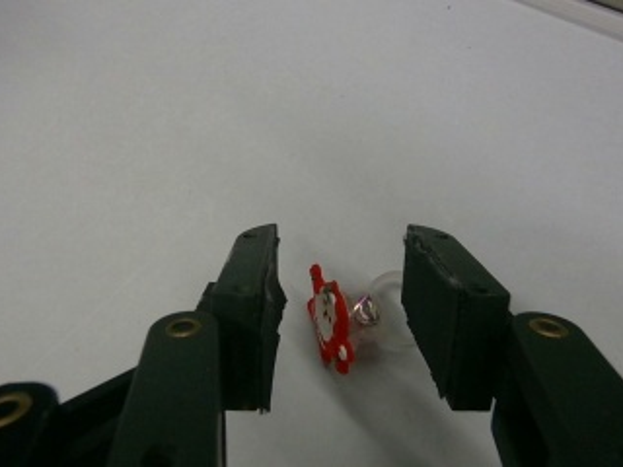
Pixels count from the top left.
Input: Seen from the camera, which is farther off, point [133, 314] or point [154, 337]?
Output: Point [133, 314]
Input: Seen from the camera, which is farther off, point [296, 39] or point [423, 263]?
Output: Point [296, 39]
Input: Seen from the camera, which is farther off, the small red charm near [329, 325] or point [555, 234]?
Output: Point [555, 234]
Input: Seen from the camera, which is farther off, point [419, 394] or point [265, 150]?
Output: Point [265, 150]
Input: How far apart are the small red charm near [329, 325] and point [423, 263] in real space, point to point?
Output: 2.6 cm
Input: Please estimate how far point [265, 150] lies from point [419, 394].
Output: 9.3 cm
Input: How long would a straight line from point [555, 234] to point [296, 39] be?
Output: 12.2 cm
